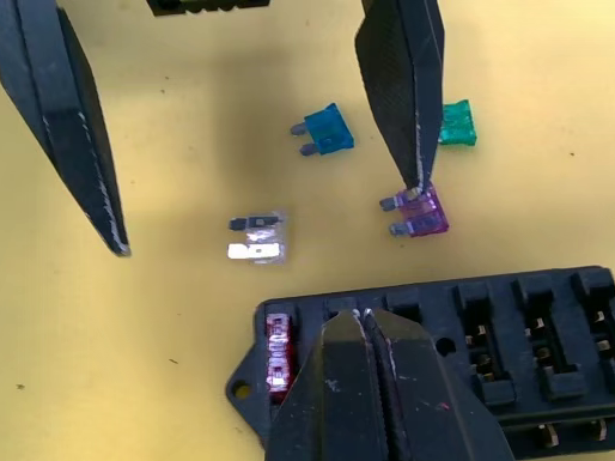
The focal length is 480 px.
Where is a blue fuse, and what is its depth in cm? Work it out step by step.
Location: (327, 128)
Opposite edges: (301, 146), (346, 123)
Span in the image = √((346 − 301)² + (146 − 123)²) = 51 px
Actual span ≈ 1.7 cm
Depth = focal length × actual span / span in the image = 480 × 1.7 / 51 = 16.0 cm
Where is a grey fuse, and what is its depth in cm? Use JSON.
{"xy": [256, 237], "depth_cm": 15.1}
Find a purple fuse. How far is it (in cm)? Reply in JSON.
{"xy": [420, 213], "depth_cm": 15.4}
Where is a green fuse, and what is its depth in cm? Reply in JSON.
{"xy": [457, 123], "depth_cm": 16.9}
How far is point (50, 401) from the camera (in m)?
0.132
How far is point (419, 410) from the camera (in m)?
0.065
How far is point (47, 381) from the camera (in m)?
0.134
